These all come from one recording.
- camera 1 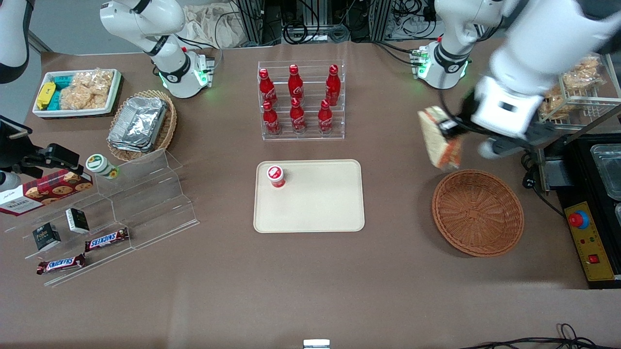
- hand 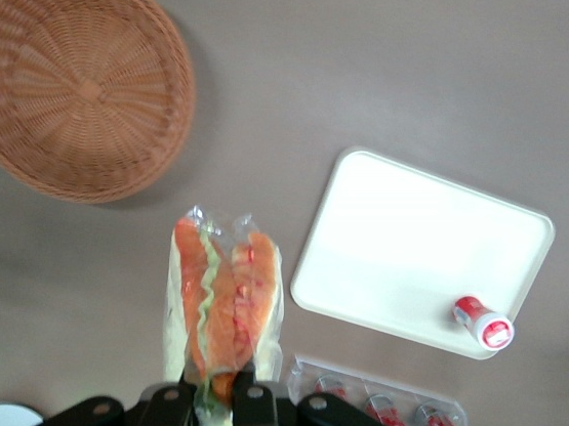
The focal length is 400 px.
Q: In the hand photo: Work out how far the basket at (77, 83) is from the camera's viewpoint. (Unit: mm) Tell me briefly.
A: Close to 530 mm.
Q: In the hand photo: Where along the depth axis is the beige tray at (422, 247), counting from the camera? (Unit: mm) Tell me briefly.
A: The depth is 637 mm.
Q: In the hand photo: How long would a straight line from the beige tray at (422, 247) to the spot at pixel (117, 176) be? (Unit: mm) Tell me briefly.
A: Just about 475 mm.
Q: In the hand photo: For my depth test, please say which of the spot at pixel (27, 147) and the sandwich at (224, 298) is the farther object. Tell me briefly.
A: Farther: the spot at pixel (27, 147)
